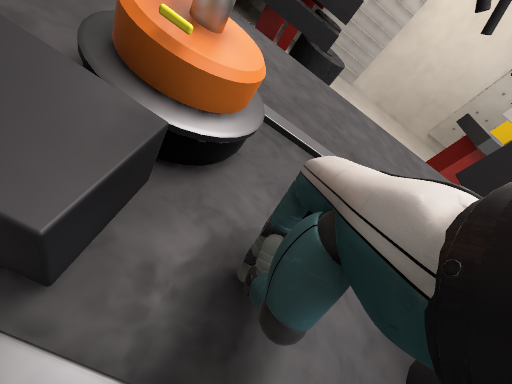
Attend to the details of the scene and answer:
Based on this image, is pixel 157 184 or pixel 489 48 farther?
pixel 489 48

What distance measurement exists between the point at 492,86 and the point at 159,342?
5.896 meters

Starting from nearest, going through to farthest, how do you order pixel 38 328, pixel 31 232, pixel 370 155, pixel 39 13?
pixel 31 232, pixel 38 328, pixel 39 13, pixel 370 155

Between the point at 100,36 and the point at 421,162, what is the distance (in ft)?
2.356

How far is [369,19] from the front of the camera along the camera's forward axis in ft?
12.817

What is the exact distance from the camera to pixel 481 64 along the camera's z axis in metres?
3.970

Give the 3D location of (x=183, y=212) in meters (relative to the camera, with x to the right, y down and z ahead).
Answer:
(-0.056, 0.016, 0.188)

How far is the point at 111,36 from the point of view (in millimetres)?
191

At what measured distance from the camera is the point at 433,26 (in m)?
3.815

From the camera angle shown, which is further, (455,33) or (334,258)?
(455,33)

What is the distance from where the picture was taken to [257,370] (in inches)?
5.97

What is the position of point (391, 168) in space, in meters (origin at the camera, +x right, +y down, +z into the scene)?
(0.273, -0.047, 0.494)

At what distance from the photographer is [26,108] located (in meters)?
0.107

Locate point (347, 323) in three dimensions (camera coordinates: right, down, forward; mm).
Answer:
(78, 112, 209)

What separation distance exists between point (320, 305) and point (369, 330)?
170mm

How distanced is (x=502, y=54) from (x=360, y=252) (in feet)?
18.958

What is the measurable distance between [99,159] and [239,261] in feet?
0.390

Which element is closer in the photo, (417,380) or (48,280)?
(48,280)

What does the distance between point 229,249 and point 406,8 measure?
198.80 inches

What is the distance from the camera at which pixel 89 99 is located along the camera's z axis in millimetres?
127

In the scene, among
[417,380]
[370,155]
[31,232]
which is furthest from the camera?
[370,155]

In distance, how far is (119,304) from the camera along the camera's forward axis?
0.442 feet

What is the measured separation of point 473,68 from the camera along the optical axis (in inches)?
158.56
